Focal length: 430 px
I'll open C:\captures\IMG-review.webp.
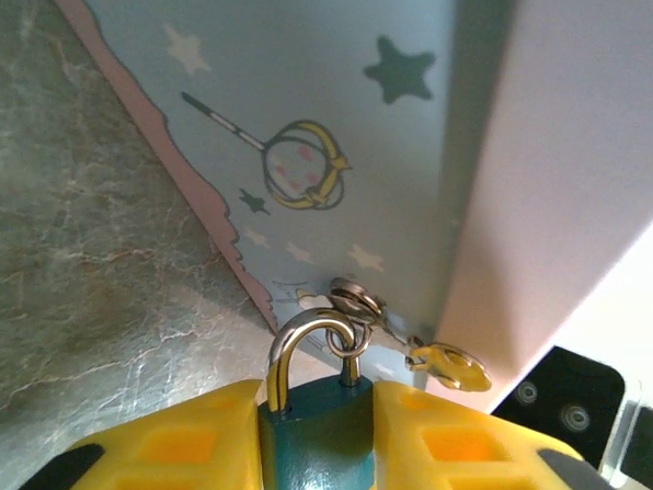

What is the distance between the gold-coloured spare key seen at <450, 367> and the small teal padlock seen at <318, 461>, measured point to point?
I get 1.2 inches.
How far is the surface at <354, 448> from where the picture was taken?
Depth: 3.3 inches.
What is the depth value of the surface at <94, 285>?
The surface at <94, 285> sits about 3.2 inches away.
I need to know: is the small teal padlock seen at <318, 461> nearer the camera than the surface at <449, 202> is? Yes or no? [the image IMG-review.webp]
No.
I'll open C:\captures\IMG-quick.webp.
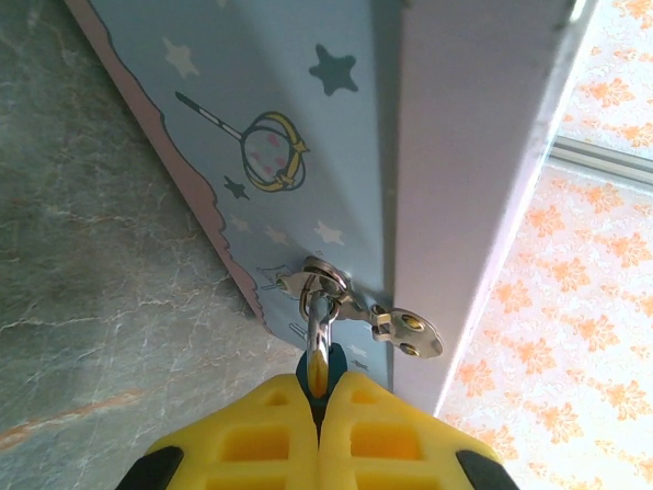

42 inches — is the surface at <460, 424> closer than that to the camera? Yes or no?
Yes.
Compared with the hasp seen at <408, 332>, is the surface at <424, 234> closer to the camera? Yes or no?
Yes.
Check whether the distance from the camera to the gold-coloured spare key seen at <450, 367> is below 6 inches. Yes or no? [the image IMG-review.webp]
Yes.
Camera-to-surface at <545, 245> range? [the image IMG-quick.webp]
Roughly 28.0 inches from the viewpoint.
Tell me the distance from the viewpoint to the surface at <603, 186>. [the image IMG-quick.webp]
Roughly 28.3 inches from the viewpoint.
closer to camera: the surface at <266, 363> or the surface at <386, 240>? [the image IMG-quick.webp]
The surface at <386, 240> sits closer.
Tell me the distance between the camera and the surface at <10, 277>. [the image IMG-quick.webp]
Close to 3.3 inches.
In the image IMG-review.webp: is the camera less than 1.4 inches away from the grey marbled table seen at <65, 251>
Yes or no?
No.
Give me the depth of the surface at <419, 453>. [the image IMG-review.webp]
2.5 inches, roughly.
